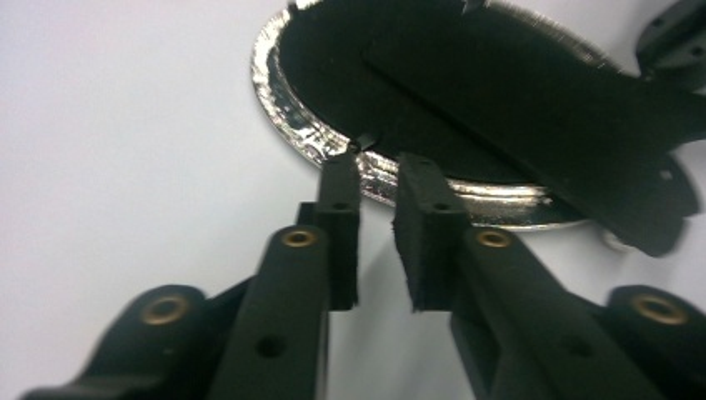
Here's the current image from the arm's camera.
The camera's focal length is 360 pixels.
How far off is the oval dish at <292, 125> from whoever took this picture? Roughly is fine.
6 in
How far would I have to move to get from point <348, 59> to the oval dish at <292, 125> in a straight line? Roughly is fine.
2 in
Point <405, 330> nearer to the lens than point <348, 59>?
Yep
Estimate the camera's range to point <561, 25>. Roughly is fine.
7 in
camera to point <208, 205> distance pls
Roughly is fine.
6 in
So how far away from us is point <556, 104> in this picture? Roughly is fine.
5 in
